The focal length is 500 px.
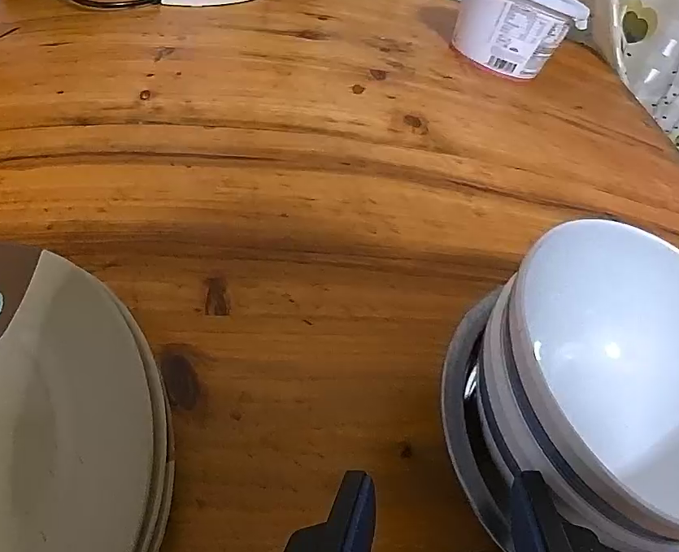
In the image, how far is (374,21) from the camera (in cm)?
43.7

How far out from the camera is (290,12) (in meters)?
0.414

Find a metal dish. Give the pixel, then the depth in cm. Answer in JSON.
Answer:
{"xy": [465, 431], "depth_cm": 13.3}

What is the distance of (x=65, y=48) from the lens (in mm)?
319

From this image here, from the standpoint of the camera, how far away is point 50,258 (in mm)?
158

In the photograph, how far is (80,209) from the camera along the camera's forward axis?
217mm

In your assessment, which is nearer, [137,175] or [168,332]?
[168,332]

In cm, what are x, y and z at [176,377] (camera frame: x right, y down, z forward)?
(-6.1, 3.5, 17.4)

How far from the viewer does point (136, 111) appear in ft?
0.897

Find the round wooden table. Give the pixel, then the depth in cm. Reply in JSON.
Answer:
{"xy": [279, 138], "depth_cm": 27.7}

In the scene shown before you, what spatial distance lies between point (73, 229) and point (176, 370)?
3.63 inches

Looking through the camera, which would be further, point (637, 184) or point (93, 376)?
point (637, 184)

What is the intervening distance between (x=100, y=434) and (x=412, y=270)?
0.501 feet

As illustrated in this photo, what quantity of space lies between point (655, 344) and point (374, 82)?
26.8 centimetres

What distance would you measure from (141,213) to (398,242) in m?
0.123

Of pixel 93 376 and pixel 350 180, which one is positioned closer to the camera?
pixel 93 376

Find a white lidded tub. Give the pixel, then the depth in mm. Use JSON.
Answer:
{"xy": [514, 20], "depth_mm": 365}

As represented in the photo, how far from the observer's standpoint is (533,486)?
0.309ft

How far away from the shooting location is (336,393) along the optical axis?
0.595 ft

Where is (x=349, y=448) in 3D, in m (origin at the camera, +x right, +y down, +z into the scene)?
(0.002, 0.060, 0.168)
